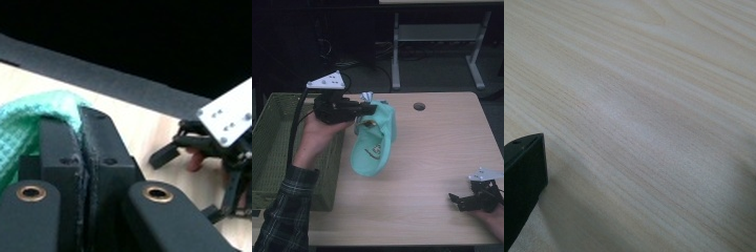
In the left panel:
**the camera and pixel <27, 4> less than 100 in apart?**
Yes

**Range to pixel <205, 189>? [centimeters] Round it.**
~50 cm

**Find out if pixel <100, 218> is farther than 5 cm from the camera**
Yes

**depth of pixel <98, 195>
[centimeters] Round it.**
~8 cm

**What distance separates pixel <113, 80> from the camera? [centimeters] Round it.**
~178 cm

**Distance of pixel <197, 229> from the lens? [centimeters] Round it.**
~7 cm

